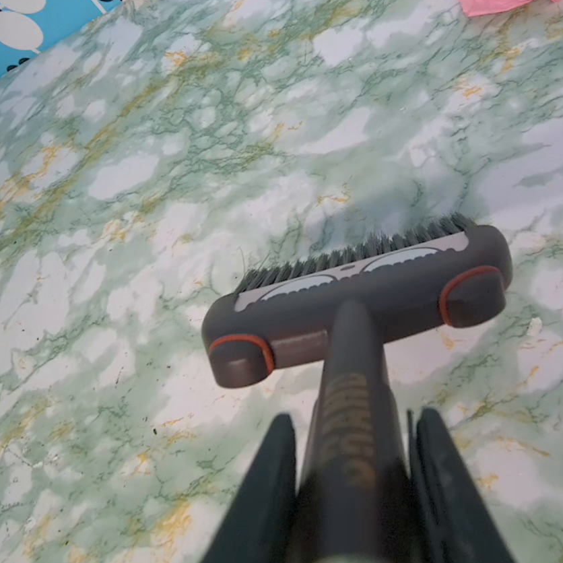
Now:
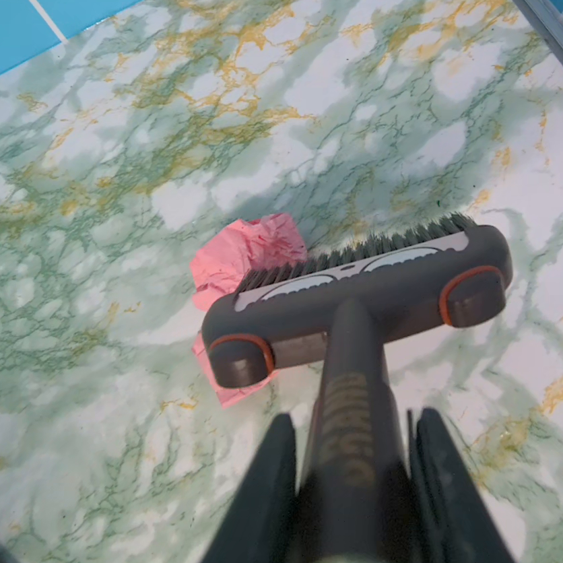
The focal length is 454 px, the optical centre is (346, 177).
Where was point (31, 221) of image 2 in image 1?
[213, 66]
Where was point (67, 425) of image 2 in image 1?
[239, 212]
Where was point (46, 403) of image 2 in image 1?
[223, 196]
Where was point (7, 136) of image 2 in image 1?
[196, 5]
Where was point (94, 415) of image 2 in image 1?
[260, 206]
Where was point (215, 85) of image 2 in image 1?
out of view
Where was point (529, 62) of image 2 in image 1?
out of view
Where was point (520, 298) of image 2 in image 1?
out of view
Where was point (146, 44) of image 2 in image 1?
out of view
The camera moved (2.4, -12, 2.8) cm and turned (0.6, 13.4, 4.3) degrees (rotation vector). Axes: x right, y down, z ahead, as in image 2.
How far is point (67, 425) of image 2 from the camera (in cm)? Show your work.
In image 1: (239, 212)
Lens distortion: small, but non-square pixels can throw off triangulation
Estimated depth ≈ 31.2 cm
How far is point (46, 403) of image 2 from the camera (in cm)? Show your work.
In image 1: (223, 196)
Lens distortion: small, but non-square pixels can throw off triangulation
Estimated depth ≈ 32.1 cm
